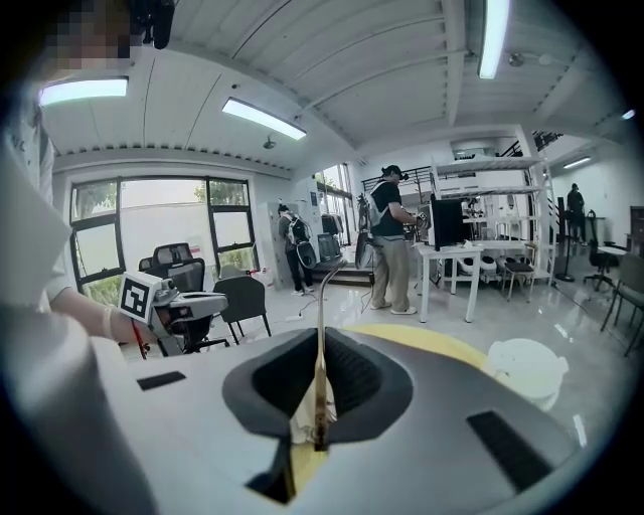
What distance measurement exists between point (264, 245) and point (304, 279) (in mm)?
1101

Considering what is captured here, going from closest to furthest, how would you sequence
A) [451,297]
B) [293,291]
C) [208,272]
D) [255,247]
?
1. [451,297]
2. [208,272]
3. [293,291]
4. [255,247]

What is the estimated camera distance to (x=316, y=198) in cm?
466.0

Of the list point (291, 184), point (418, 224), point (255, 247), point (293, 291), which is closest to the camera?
point (418, 224)

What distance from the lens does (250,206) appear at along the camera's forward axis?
3.160m

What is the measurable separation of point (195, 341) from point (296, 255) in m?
1.803

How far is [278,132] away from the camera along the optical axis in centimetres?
206.4

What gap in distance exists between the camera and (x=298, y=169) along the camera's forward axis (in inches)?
143.21

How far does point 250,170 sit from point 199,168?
1062 mm

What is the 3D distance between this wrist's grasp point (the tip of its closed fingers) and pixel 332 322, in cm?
180.1

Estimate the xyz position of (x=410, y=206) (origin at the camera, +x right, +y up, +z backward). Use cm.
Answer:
(431.4, 233.5, -656.1)

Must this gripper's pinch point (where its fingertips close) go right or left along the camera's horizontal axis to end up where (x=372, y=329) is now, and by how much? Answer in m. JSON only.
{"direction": "right", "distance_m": 0.169}

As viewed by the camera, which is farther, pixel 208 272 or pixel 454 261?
pixel 208 272

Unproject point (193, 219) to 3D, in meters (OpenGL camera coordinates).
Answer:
(-2.375, 0.654, -2.305)

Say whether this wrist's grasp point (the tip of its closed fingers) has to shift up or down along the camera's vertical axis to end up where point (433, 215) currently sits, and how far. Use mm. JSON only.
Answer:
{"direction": "up", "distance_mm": 366}

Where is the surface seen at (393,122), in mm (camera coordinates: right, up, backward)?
(1281, 2335, -2004)

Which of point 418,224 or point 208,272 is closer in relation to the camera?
point 418,224

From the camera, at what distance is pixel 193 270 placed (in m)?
1.053

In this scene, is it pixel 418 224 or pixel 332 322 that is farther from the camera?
pixel 332 322

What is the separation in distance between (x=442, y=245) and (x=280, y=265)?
270.4cm

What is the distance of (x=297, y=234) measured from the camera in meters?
2.405

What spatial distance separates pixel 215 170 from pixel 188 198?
2.421 feet

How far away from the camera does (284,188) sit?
3.662 meters

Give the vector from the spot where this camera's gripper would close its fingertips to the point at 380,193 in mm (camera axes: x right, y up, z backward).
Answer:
(605, 666, -1293)

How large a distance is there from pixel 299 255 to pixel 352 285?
1161 mm

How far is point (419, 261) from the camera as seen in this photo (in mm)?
1901

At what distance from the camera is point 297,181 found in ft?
12.524
